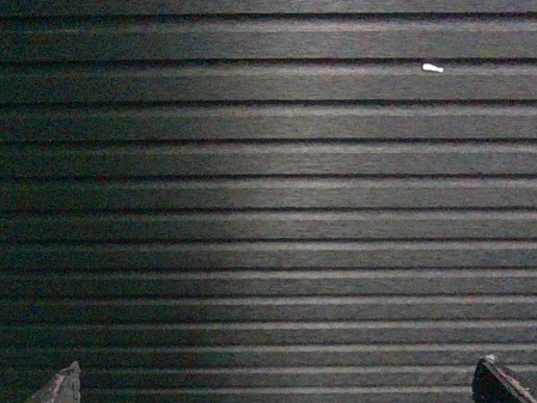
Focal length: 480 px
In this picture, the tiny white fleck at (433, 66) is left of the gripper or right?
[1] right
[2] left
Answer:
1
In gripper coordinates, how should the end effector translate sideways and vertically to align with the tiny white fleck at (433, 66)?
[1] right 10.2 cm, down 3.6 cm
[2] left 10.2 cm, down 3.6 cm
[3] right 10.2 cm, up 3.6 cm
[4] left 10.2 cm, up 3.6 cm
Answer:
3
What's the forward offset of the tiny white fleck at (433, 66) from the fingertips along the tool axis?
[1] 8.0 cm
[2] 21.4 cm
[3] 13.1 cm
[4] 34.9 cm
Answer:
2
